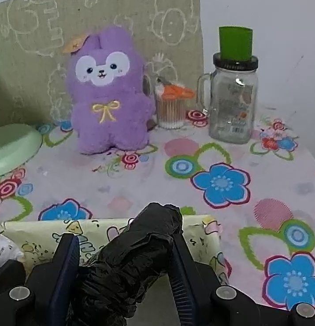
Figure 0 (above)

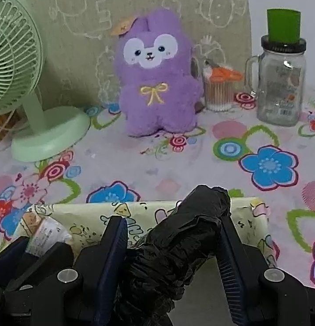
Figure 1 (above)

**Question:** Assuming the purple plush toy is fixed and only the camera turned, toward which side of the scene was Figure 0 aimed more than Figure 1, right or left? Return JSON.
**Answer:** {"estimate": "right"}

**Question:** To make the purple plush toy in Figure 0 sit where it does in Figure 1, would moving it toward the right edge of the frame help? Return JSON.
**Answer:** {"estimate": "yes"}

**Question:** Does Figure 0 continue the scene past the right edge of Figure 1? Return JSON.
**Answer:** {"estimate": "yes"}

